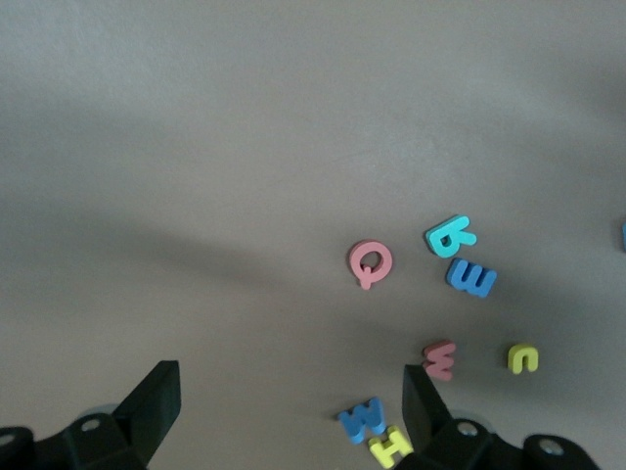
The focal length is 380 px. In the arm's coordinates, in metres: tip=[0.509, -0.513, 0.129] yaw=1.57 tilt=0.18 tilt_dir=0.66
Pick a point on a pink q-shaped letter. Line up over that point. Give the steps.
Pink q-shaped letter: pixel (368, 274)
Going straight down, the gripper lands at: (283, 279)
Error right in the picture ≈ 0.066 m
Error up in the picture ≈ 0.003 m
Picture right, in the arm's axes = (cos(yaw), sin(yaw)) = (cos(1.57), sin(1.57)) = (0.001, 1.000)
Picture up, in the arm's axes = (-sin(yaw), cos(yaw)) = (-1.000, 0.001)
Move = error right × picture right + error up × picture up = 0.066 × (0.001, 1.000) + 0.003 × (-1.000, 0.001) = (-0.003, 0.066) m
New position = tip + move = (0.509, -0.513) + (-0.003, 0.066) = (0.506, -0.447) m
Distance to move = √((-0.003)² + 0.066²) = 0.066 m
Already lined up (within 0.02 m)? 0.066 ≥ 0.02, so no
